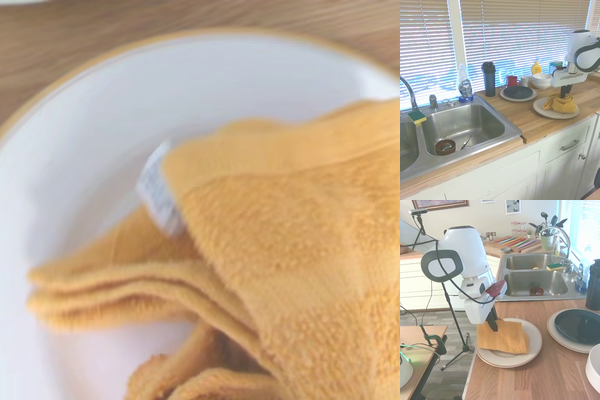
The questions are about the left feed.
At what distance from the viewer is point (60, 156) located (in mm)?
234

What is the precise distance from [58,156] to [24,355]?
90 millimetres

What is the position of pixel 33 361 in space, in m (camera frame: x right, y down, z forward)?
(-0.073, 0.071, 0.221)

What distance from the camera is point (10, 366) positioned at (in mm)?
218

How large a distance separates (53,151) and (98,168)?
22 mm

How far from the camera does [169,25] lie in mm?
259

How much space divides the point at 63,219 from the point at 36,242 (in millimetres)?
15

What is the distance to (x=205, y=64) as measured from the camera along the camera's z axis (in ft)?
0.785

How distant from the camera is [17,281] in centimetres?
22.5

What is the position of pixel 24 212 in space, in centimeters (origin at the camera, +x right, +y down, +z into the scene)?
(-8.0, 0.6, 23.0)

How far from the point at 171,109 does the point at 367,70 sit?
97 millimetres

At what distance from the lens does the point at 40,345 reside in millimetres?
224

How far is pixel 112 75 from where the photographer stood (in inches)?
9.35

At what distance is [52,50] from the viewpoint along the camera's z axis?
0.839ft

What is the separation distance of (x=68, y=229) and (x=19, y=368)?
0.063 m

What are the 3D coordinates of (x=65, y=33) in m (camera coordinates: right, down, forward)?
(-0.068, -0.085, 0.258)

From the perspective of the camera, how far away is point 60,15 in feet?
0.852

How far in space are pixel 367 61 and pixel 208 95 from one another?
0.085m
